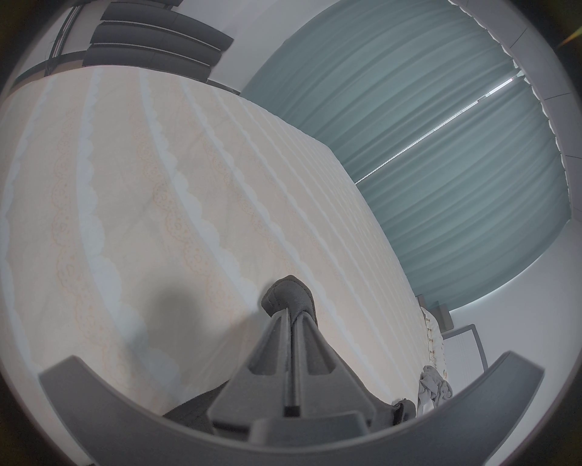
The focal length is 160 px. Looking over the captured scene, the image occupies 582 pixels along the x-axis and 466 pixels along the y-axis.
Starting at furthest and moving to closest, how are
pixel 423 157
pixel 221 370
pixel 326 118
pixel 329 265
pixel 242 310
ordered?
1. pixel 326 118
2. pixel 423 157
3. pixel 329 265
4. pixel 242 310
5. pixel 221 370

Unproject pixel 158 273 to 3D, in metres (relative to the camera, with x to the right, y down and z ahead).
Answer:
(-0.081, 0.025, 0.077)

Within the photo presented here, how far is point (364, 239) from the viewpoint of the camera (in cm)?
45.5

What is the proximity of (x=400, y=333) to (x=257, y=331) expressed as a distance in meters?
0.48

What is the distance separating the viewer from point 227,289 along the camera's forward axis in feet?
0.35

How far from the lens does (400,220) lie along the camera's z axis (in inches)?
45.29

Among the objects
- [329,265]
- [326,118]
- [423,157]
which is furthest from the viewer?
[326,118]

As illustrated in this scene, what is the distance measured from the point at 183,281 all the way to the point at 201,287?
0.042 feet

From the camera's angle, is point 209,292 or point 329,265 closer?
point 209,292

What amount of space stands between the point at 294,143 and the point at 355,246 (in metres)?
0.33

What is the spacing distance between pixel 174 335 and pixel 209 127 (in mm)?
238

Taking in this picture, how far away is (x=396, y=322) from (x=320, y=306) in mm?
363

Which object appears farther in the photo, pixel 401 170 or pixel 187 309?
pixel 401 170

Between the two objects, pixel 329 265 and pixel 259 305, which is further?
pixel 329 265

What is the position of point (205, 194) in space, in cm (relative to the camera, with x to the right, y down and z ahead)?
(-7.7, -3.5, 13.1)

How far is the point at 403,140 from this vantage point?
3.093 ft

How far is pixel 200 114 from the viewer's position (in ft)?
0.57

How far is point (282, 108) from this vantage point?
1299 mm

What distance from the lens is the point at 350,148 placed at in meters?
1.16

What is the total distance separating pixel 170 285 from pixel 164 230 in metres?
0.04

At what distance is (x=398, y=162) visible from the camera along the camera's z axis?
40.19 inches

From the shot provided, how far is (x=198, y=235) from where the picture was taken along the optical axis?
0.357 feet

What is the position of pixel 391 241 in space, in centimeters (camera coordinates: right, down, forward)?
(89.8, 7.8, 124.3)
